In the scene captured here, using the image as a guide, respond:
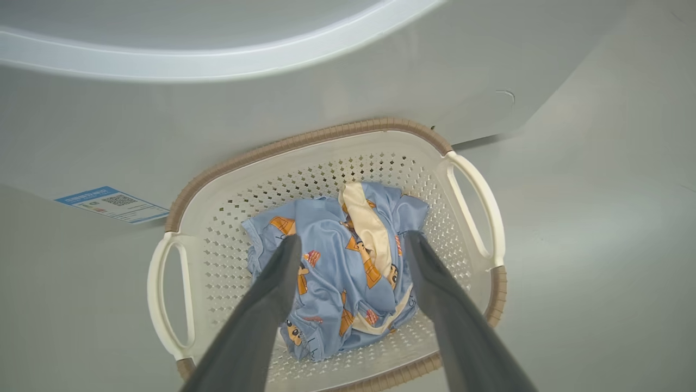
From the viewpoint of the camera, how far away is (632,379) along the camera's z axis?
0.297 metres

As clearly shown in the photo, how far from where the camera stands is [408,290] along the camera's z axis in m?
0.311

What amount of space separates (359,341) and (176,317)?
25.4cm

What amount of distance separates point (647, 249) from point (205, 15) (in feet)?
1.824

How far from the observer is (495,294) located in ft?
0.700

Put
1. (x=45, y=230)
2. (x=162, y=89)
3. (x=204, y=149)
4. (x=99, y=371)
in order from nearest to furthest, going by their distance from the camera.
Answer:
(x=162, y=89) < (x=204, y=149) < (x=99, y=371) < (x=45, y=230)

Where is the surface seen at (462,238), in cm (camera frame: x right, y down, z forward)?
(11.1, 4.7, 26.2)

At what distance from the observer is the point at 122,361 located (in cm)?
34.8

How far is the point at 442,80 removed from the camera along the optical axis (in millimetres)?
244

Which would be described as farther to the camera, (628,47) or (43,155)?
(628,47)

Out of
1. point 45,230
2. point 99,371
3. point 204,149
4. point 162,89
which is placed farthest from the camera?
point 45,230

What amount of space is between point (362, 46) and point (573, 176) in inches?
15.06

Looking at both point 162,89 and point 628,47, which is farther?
point 628,47

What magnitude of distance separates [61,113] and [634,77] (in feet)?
2.467

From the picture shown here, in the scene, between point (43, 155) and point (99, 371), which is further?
point (99, 371)

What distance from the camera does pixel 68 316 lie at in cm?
37.1

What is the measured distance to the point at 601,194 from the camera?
374mm

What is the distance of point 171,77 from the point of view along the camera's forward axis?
0.183 metres

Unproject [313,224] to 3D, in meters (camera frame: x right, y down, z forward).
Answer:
(-0.037, 0.038, 0.298)

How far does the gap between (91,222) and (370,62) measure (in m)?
0.495

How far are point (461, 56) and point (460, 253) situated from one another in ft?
0.593

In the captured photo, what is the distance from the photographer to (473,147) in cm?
41.1

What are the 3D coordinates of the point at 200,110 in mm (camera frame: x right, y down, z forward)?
(-113, -61, 209)
